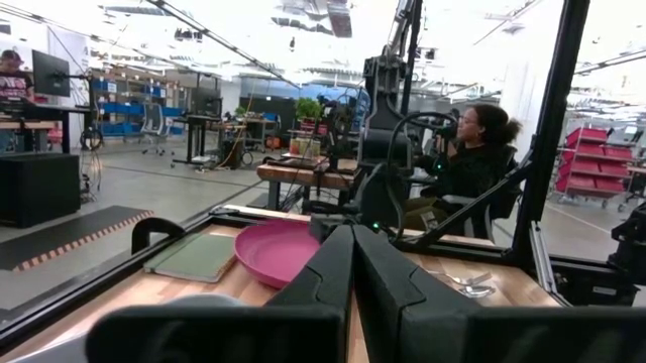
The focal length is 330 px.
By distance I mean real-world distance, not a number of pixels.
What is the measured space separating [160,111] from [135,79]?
1.923 feet

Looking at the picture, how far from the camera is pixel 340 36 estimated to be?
481.7cm

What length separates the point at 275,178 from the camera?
1.655 m

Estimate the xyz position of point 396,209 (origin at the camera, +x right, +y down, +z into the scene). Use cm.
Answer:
(9.2, 3.3, 42.9)

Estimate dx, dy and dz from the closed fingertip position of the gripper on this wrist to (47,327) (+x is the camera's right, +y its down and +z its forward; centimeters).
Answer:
(-33.1, 14.6, 26.4)

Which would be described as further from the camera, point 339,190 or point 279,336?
point 339,190

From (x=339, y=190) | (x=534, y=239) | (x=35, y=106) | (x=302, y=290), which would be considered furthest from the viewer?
(x=35, y=106)

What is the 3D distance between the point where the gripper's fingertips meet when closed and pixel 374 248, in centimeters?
2.4

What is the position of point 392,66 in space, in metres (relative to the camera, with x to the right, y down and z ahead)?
(0.117, -0.209, 0.575)

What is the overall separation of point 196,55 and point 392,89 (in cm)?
545.2

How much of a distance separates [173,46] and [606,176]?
6673mm

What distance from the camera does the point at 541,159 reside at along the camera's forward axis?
0.666 m

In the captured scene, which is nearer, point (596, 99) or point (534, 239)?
point (534, 239)

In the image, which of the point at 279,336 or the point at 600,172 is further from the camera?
the point at 600,172

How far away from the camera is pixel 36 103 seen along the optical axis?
3198 mm

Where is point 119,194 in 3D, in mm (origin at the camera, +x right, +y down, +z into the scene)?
(-2209, 105, 3475)

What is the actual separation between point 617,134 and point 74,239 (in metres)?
6.304

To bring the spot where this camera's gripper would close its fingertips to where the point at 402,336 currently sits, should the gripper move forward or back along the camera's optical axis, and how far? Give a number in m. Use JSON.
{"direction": "back", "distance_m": 0.049}

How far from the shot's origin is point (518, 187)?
2.412ft

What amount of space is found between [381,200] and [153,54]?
5.857m

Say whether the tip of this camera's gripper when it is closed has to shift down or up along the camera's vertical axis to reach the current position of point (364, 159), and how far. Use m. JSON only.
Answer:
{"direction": "up", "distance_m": 0.055}

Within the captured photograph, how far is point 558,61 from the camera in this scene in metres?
0.629

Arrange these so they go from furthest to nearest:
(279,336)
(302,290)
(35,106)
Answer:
(35,106), (302,290), (279,336)

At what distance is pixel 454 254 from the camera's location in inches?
28.41

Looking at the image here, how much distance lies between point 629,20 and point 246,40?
4907mm

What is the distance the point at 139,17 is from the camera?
15.676ft

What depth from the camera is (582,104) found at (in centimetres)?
458.3
